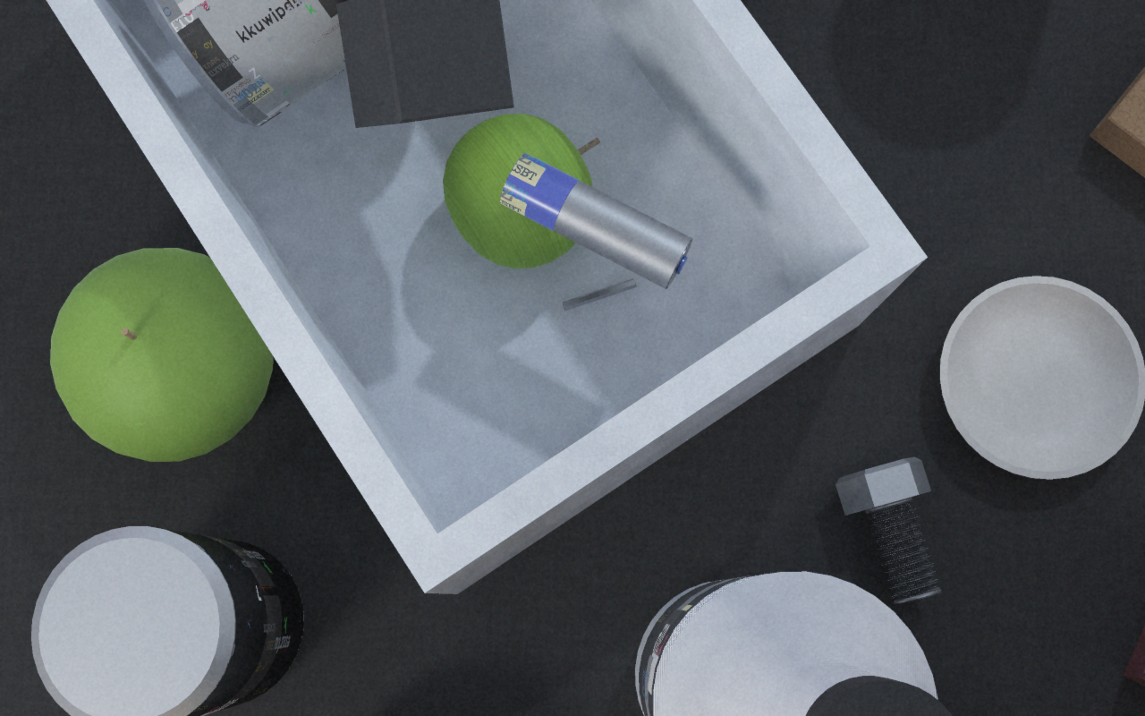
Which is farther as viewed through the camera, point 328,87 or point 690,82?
point 328,87

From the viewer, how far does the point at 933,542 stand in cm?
57.6

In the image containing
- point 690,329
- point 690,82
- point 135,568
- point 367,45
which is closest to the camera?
point 135,568

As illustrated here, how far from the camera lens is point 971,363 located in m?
0.583

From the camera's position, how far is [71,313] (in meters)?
0.525

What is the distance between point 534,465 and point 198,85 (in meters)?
0.219

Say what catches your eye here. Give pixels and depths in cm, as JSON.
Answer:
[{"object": "can", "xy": [164, 624], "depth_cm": 45.2}, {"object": "bowl", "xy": [1042, 377], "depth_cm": 58.3}]

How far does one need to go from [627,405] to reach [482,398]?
60 millimetres

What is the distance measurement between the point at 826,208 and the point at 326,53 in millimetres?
190

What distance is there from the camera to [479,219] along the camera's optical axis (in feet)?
1.782

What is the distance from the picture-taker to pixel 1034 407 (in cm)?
58.0

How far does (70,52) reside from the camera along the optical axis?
61.4cm

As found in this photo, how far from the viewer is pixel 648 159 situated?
601 millimetres

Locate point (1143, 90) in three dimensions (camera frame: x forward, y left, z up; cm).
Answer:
(58.3, -23.6, 11.0)

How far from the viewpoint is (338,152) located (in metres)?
0.602

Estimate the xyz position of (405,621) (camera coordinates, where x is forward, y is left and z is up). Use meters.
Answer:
(0.572, 0.068, -0.107)

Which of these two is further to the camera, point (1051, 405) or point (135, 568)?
point (1051, 405)

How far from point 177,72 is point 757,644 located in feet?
1.267
